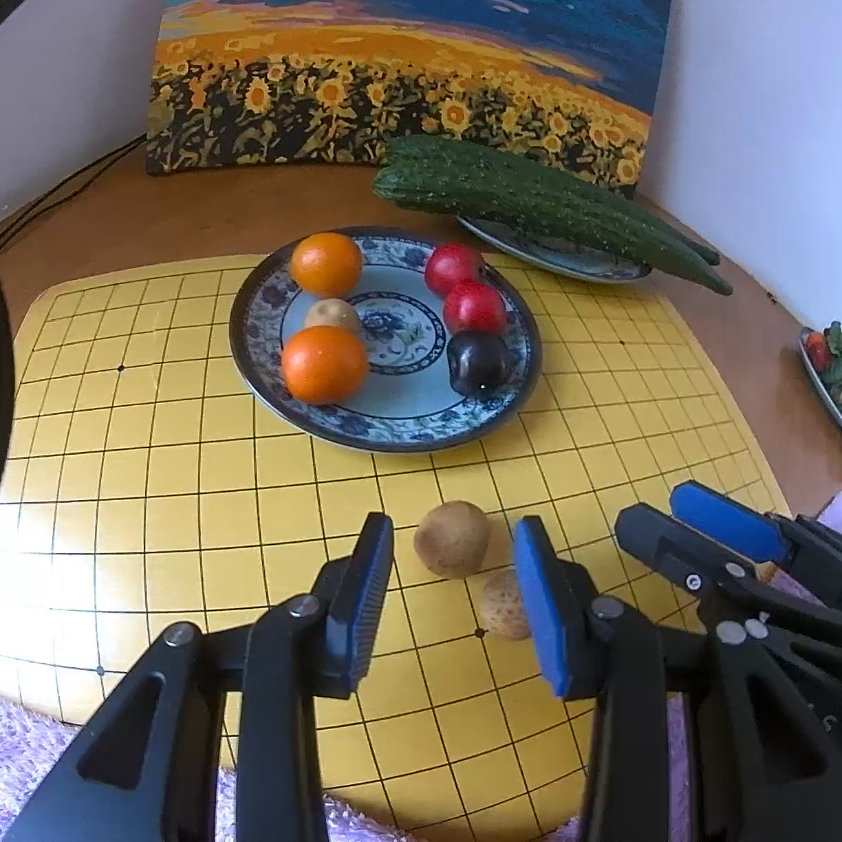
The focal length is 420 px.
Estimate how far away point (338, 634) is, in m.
0.07
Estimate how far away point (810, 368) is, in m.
0.32
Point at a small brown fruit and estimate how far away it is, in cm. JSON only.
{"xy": [331, 314], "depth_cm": 16.8}
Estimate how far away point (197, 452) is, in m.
0.14
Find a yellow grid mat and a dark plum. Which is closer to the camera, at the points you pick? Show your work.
Yellow grid mat: at (125, 499), depth ≈ 12.5 cm
Dark plum: at (479, 364), depth ≈ 17.2 cm
Compare the depths: 12.5 < 17.2
Closer to the camera: yellow grid mat
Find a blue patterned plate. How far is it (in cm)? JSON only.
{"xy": [393, 430], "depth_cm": 16.6}
